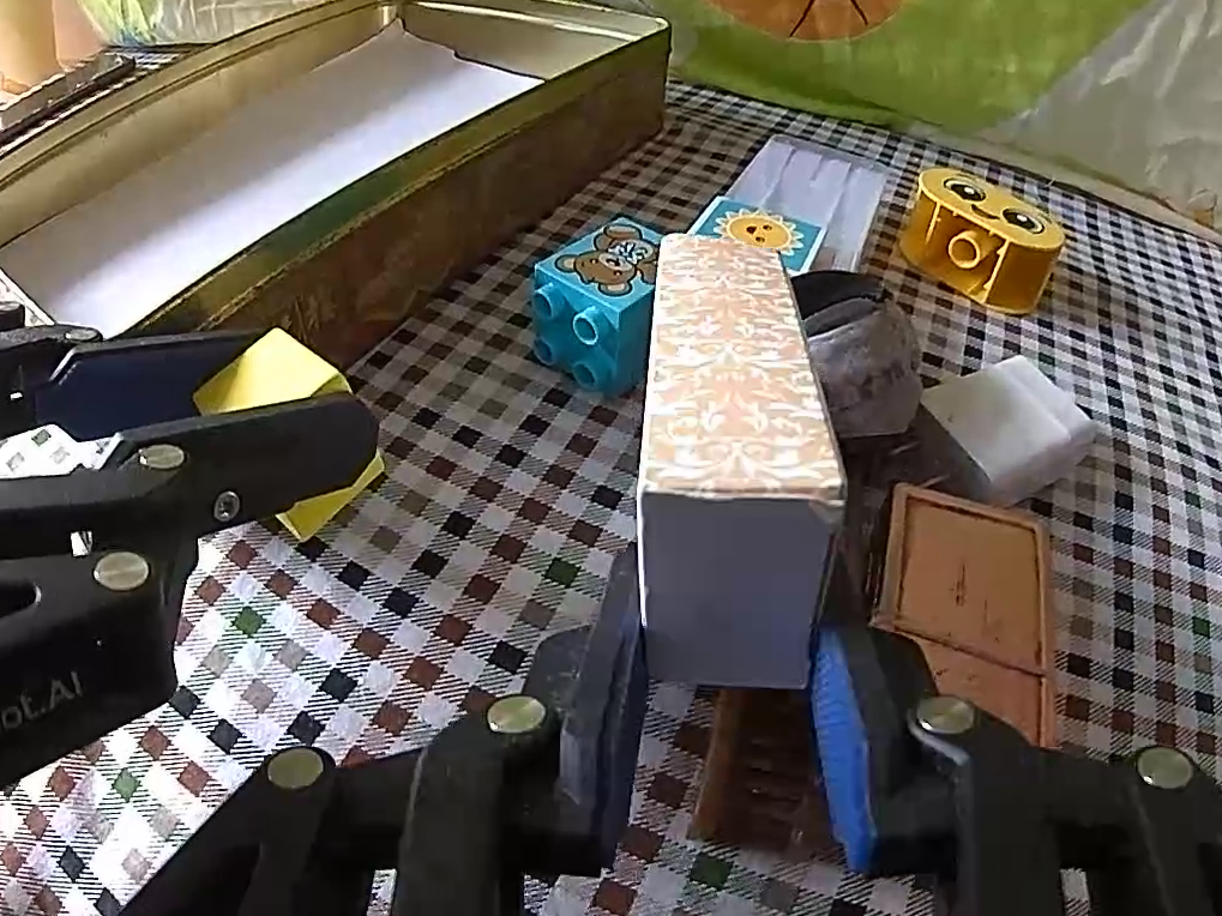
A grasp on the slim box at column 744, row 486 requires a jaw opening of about 24 mm.
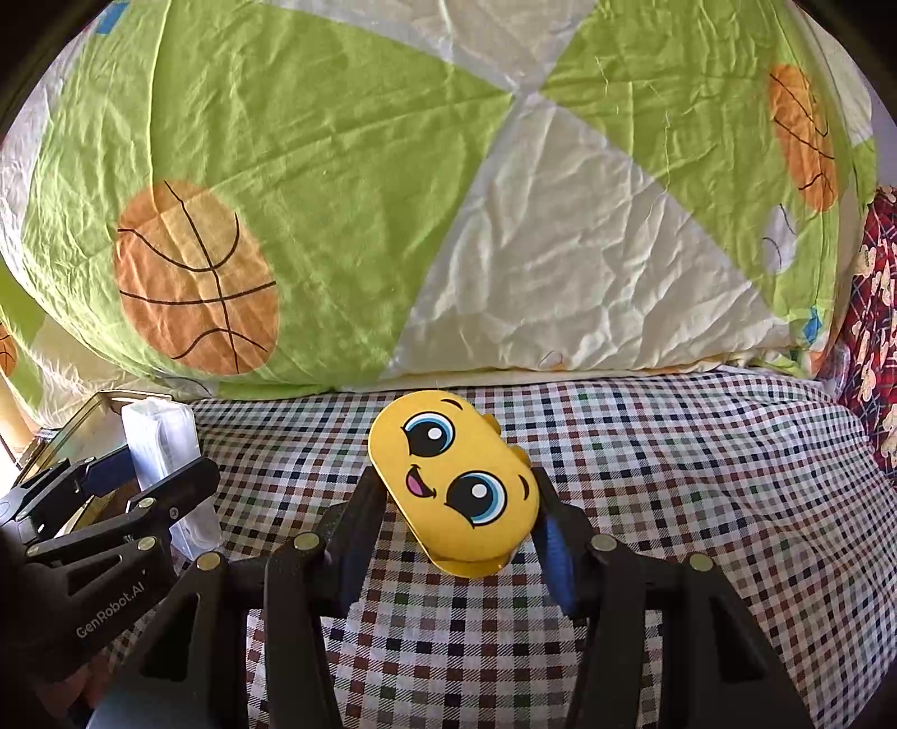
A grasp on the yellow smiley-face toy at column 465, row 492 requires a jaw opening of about 38 mm.
